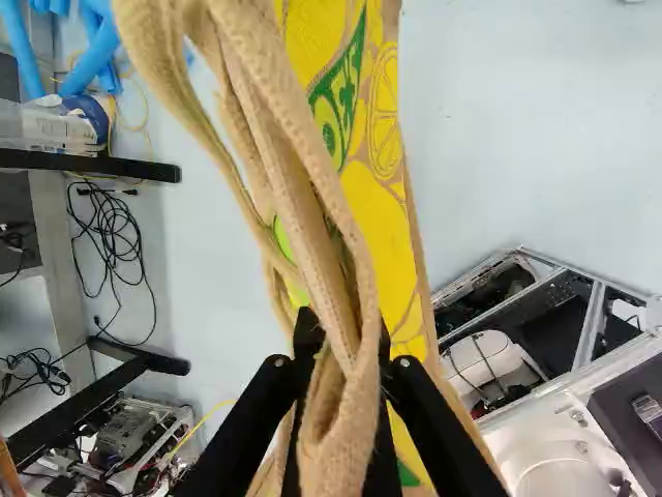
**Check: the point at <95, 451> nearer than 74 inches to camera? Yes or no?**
Yes.

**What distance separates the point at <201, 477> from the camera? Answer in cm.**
I'd estimate 7.9 centimetres.

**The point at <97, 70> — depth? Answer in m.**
The camera is 0.846 metres from the point at <97, 70>.

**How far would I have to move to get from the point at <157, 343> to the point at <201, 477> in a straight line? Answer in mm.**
Straight line: 1435 millimetres.

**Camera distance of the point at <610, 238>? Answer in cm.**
74.8 centimetres from the camera.

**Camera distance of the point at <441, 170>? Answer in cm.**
Its depth is about 79.7 centimetres.

